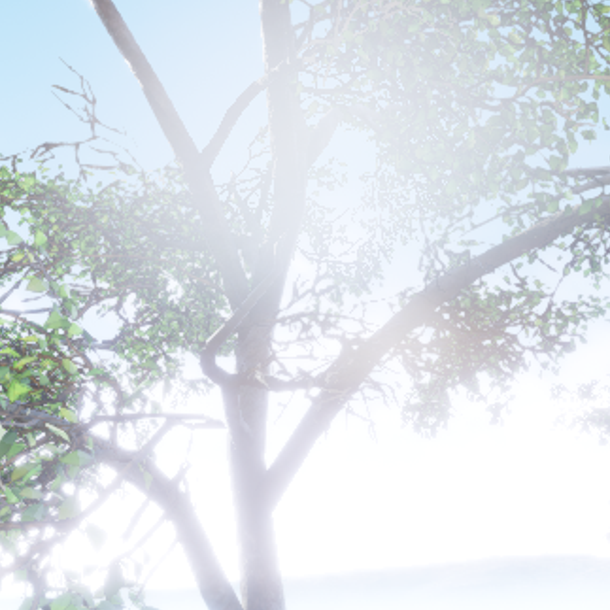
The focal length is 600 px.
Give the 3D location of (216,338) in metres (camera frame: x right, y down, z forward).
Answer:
(-0.78, 0.30, 5.73)

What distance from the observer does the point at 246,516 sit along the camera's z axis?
265 inches

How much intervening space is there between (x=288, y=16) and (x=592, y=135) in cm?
281

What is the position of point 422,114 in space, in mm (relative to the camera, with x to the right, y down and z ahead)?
(1022, -1638, 5049)

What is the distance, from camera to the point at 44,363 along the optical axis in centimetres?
423

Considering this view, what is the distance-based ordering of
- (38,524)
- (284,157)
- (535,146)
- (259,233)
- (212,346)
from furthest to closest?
(259,233) → (284,157) → (212,346) → (535,146) → (38,524)

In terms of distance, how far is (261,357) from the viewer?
7408mm

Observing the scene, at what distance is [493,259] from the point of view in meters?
5.76

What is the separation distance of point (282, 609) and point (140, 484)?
6.53 ft

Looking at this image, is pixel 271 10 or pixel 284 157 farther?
pixel 284 157

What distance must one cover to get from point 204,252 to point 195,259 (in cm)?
48

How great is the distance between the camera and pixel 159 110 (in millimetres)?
7140

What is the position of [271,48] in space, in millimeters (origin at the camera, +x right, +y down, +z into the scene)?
(-340, -2870, 6754)

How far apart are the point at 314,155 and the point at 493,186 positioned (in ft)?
12.1

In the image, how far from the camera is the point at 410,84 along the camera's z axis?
4868 millimetres

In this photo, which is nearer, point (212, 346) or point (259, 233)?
point (212, 346)

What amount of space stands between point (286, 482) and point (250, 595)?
1.17m

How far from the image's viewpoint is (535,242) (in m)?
5.65

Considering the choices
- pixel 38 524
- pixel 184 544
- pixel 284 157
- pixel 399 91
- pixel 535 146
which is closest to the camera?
pixel 38 524

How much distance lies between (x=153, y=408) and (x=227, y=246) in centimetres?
301

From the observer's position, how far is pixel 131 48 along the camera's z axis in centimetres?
687

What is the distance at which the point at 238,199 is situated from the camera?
9950mm

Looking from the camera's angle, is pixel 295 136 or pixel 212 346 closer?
pixel 212 346
